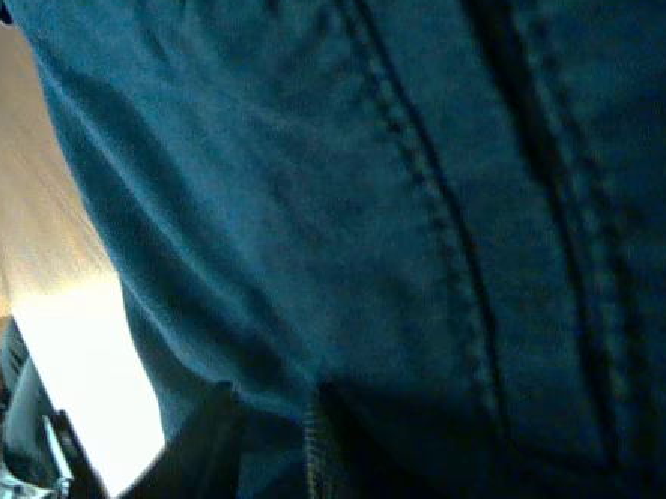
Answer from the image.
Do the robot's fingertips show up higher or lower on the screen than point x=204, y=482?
higher
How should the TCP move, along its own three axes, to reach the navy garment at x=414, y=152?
2.0cm right; 5.2cm up; 0.4cm back
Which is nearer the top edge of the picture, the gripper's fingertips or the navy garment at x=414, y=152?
the navy garment at x=414, y=152
